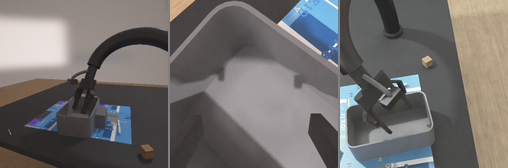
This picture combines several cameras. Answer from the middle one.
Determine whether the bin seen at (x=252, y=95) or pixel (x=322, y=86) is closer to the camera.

Pixel (x=322, y=86).

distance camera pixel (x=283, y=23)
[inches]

8.2 inches.

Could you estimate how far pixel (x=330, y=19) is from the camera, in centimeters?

19.8 centimeters.

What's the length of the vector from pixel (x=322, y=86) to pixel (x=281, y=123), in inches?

2.8 inches.

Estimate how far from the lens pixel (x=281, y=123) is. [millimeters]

183 millimeters.

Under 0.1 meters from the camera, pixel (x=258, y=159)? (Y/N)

N.

